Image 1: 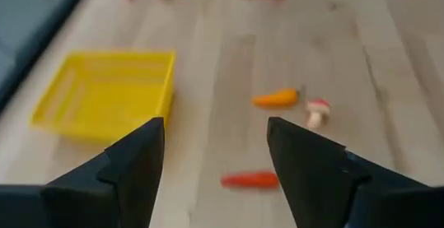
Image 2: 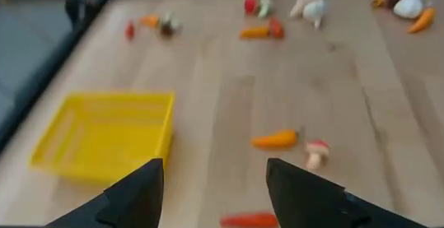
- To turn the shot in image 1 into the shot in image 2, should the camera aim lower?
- no
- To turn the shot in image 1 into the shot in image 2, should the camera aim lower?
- no
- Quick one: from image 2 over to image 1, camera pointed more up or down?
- down
